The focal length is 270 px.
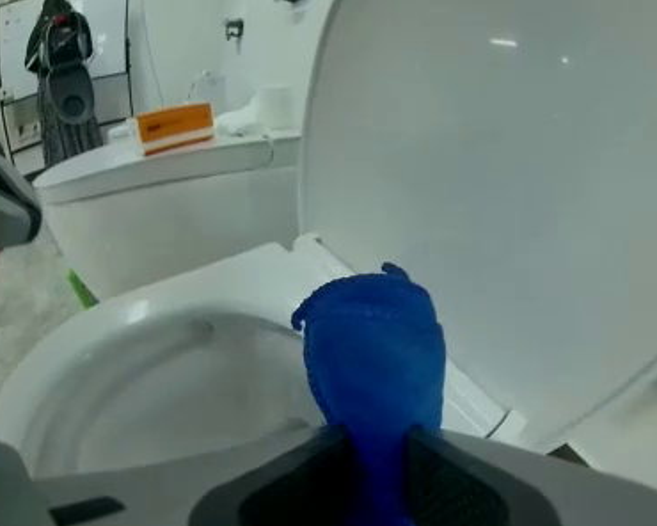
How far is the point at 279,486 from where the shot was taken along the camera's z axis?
0.058 metres

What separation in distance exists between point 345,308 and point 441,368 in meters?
0.050

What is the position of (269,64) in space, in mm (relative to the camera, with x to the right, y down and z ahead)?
(-364, -1105, 1372)

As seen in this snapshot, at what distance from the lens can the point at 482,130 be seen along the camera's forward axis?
5.50 inches

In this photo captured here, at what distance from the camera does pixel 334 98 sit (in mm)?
244

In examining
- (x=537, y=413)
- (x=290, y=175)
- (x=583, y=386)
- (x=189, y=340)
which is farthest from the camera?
(x=290, y=175)

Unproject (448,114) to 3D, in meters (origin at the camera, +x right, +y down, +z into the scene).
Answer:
(0.075, -0.101, 0.157)

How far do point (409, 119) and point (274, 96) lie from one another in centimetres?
54.2

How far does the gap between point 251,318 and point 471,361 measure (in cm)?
20.9

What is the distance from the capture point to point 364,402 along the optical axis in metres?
0.097

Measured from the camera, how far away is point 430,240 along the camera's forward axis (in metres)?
0.185

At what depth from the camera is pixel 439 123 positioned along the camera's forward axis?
0.164 m

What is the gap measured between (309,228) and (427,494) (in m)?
0.297

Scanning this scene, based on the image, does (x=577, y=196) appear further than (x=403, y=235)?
No

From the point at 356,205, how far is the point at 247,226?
0.463 metres

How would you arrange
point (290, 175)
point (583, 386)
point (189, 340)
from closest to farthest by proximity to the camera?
point (583, 386) → point (189, 340) → point (290, 175)

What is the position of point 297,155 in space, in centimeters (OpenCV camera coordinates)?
(-7.5, -24.7, 61.4)

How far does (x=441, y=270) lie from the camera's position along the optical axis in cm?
17.9

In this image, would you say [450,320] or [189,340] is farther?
[189,340]

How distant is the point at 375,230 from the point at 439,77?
5.09 inches

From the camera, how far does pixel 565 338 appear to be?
106 millimetres

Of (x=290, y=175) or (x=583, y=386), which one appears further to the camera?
(x=290, y=175)

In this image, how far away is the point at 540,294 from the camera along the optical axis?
0.118 metres
